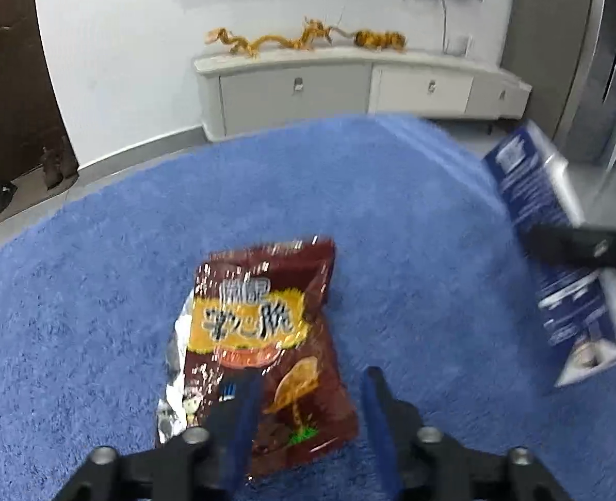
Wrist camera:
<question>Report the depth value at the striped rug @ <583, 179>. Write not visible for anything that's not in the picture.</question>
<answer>not visible</answer>
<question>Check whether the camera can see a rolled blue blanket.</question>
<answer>no</answer>
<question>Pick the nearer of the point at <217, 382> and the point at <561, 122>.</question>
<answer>the point at <217, 382></answer>
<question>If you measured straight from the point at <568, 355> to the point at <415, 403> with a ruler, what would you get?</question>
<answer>8 centimetres</answer>
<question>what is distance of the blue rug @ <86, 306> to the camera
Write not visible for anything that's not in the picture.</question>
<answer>18 centimetres</answer>
